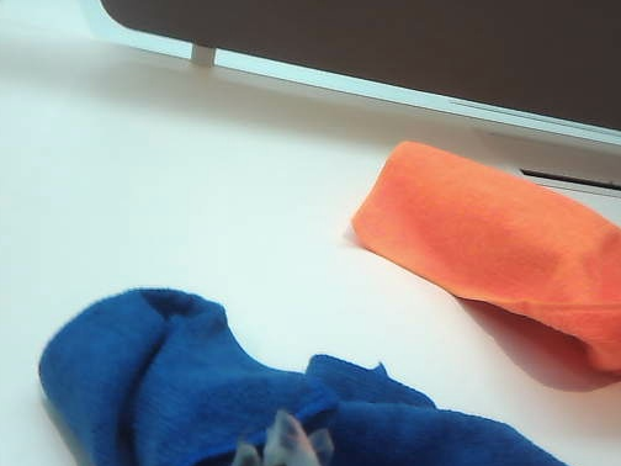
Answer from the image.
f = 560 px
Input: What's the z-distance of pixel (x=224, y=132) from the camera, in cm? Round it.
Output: Roughly 48 centimetres.
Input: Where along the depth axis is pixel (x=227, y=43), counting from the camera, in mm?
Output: About 567 millimetres from the camera.
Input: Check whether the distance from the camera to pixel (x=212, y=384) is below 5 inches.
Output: No.
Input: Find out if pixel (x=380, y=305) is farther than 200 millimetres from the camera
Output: Yes.
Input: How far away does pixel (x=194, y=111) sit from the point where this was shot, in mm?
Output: Approximately 491 millimetres.
